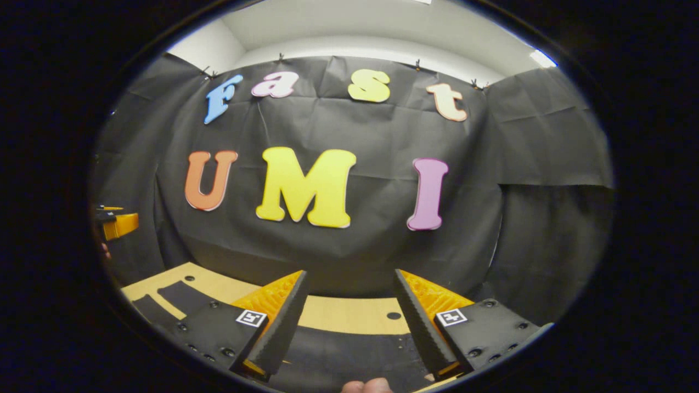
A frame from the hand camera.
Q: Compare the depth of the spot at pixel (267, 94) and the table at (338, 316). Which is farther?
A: spot at pixel (267, 94)
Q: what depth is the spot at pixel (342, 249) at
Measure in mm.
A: 596
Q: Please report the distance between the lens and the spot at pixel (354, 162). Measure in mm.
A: 627
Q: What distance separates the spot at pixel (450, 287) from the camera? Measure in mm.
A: 599
